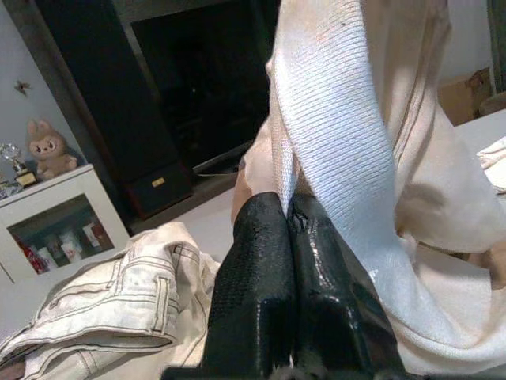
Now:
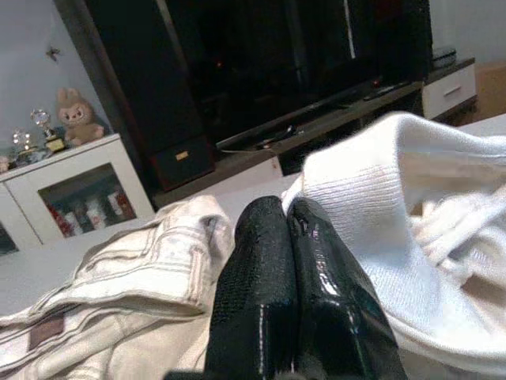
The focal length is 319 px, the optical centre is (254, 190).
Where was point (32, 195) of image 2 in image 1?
[2, 233]
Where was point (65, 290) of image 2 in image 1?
[26, 332]
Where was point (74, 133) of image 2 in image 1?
[46, 166]
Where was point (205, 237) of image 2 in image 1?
[171, 264]
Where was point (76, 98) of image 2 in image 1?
[47, 130]
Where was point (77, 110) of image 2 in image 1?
[48, 142]
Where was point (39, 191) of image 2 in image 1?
[8, 228]
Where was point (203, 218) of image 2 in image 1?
[168, 245]
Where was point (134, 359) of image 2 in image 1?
out of view
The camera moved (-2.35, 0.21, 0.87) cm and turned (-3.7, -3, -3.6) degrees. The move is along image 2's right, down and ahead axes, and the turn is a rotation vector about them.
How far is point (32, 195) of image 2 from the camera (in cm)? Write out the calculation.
In image 1: (2, 233)
Lens distortion: small
Corrected for the turn = (2, 233) rotated by (3.7, 3, 3.6) degrees = (28, 196)
Shift in x = 28 - 32 = -4 px, too small to triangulate
Estimated depth: about 104.5 cm
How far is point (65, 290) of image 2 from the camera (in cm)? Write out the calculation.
In image 1: (26, 332)
Lens distortion: small
Corrected for the turn = (26, 332) rotated by (3.7, 3, 3.6) degrees = (48, 290)
Shift in x = 48 - 65 = -17 px
Pixels from centre = 48 - 254 = -206 px
Depth = (focal length * move right - pixels from centre * move ahead) / shift = (319 * (-2.35) - (-206) * 0.87) / (-17) = (-749.65 - (-179.22)) / (-17) = -570.43 / (-17) = 33.6 cm
